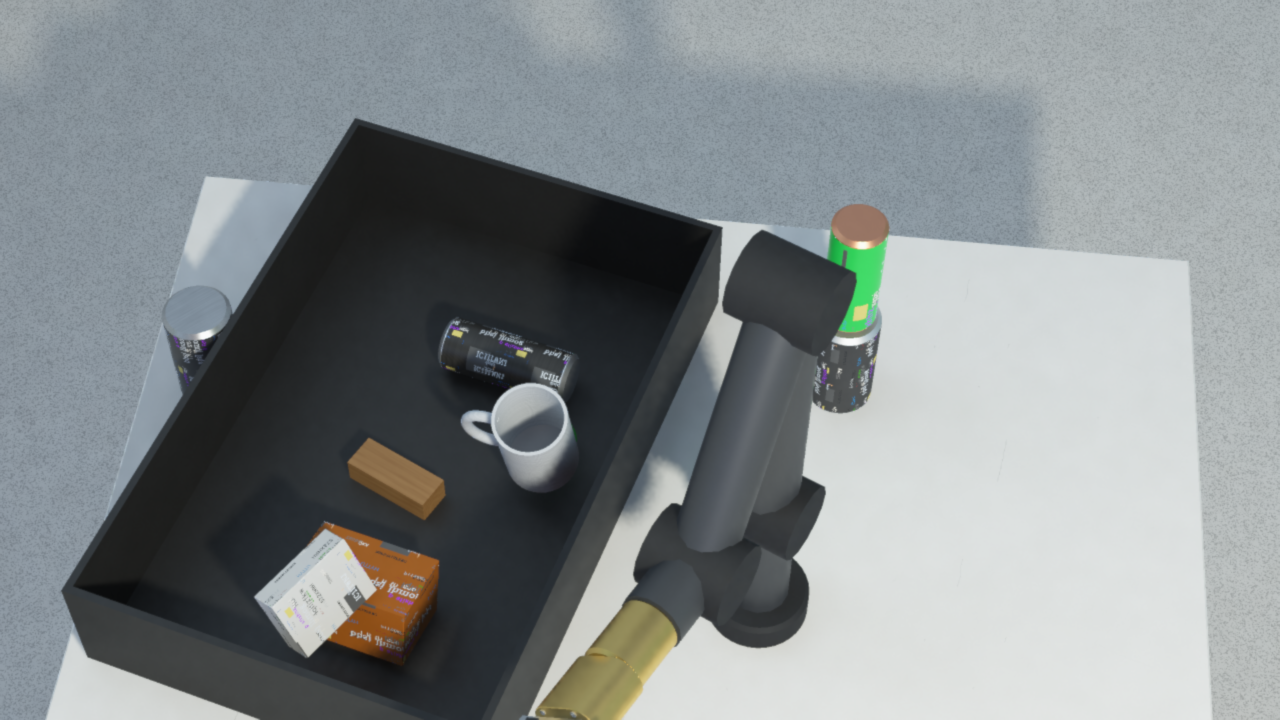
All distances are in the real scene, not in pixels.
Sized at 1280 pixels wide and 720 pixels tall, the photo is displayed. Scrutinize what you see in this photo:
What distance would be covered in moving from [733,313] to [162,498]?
0.661m

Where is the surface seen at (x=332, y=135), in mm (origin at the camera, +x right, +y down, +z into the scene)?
(-476, -347, 3453)

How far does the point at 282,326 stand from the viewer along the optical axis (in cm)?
224.5

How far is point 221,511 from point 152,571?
8.8 centimetres

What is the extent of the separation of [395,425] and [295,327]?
6.42 inches

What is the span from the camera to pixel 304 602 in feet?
6.348

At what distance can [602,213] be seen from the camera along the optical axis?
224.4 centimetres

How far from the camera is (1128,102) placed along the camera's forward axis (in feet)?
11.507

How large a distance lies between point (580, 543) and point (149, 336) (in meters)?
1.389

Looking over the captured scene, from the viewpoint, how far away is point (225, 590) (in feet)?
6.848

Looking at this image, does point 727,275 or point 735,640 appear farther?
point 727,275

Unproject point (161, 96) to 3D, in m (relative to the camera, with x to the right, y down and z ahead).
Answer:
(-0.750, -0.413, 3.499)

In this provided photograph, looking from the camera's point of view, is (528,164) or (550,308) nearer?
(550,308)

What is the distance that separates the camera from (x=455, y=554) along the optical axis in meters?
2.113

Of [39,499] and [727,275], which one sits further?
[39,499]

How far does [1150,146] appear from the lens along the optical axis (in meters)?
3.453

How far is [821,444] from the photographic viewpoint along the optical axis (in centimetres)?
219.4
